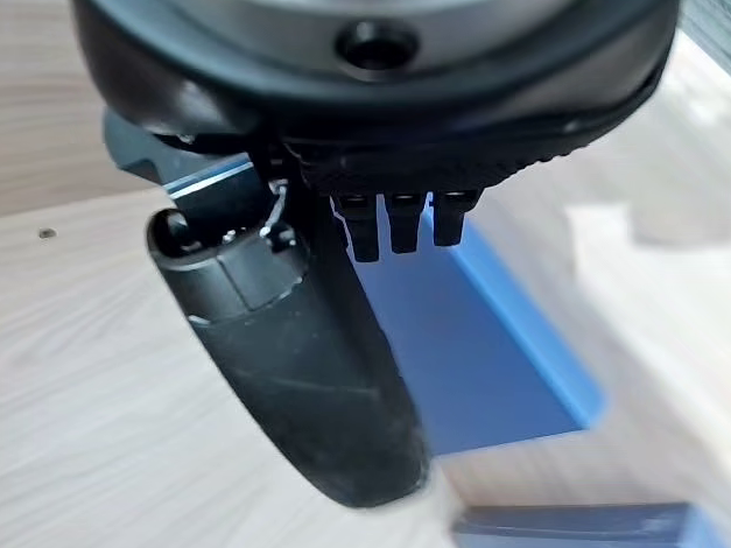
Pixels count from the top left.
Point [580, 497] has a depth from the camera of 10.9 inches.
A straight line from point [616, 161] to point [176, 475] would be 14.1 inches long.
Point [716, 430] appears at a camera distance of 7.7 inches.
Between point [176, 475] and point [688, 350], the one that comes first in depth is point [688, 350].
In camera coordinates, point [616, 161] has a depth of 7.5 inches.
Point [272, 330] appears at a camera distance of 2.6 inches.
